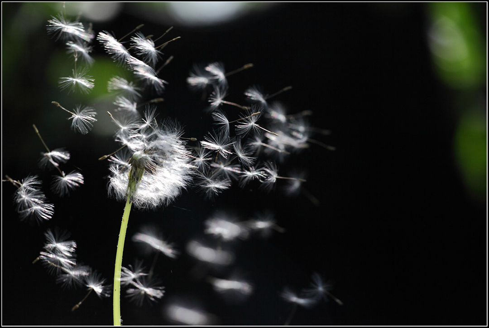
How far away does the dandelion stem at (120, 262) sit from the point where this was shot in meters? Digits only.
0.10
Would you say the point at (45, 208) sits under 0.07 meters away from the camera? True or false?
false
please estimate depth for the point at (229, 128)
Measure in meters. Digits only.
0.12
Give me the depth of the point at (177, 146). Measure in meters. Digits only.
0.11
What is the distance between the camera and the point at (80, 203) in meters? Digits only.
0.13
